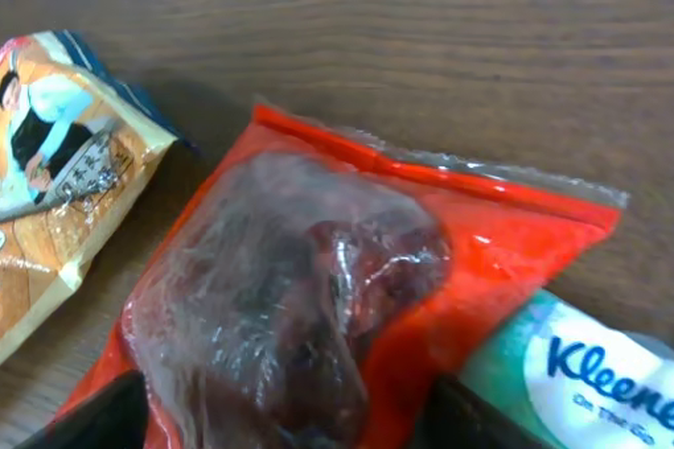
In its own frame, the gripper should go toward the red bag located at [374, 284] by 1.9 cm right and 2.5 cm up.
